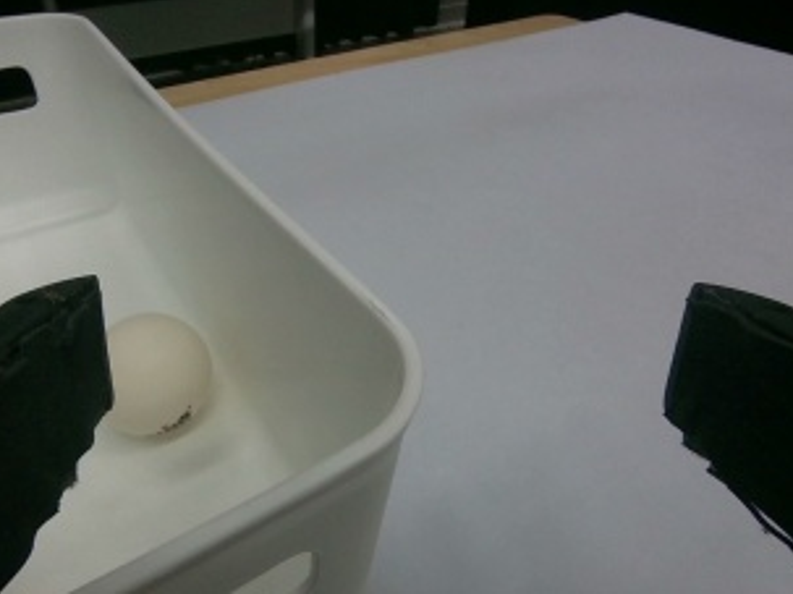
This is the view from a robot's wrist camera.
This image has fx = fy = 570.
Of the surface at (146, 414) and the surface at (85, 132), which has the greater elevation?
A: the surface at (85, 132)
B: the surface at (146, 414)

A

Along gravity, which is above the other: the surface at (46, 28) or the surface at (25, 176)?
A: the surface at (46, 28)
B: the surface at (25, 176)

A

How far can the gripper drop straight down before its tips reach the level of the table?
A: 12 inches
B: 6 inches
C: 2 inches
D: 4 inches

D

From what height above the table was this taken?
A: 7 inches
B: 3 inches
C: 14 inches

A

